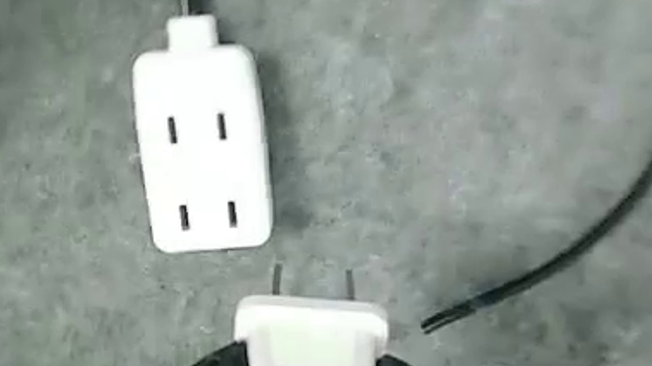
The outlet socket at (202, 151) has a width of three centimetres.
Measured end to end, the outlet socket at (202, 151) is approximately six centimetres.
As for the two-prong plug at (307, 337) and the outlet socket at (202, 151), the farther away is the outlet socket.
